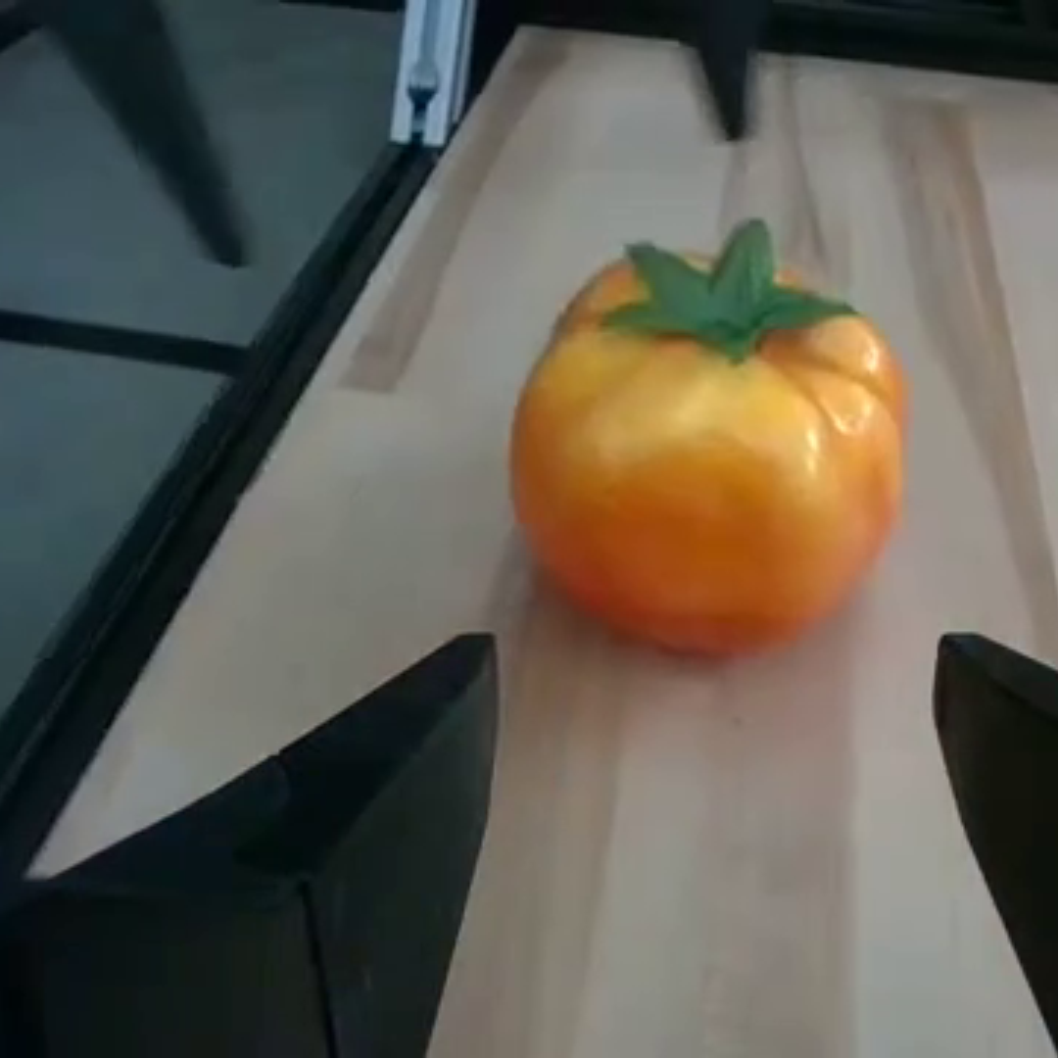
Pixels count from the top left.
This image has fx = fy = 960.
Estimate the tomato at (x=709, y=401)'s real width, not how big it looks in the image.
7.5 centimeters
